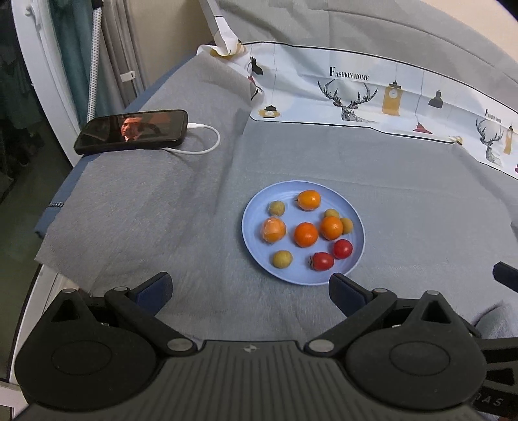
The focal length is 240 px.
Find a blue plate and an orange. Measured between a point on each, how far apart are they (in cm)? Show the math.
Blue plate: at (299, 274), depth ~ 33.6 cm
Orange: at (306, 233), depth ~ 35.2 cm
Offset across the image ~ 6.0 cm
Depth offset = 35.2 - 33.6 = 1.6 cm
Straight-line distance = sqrt(offset across the image**2 + depth offset**2) = sqrt(6.0**2 + 1.6**2) = 6.2 cm
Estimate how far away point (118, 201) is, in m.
0.226
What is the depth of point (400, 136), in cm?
56.1
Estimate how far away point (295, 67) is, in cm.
58.2
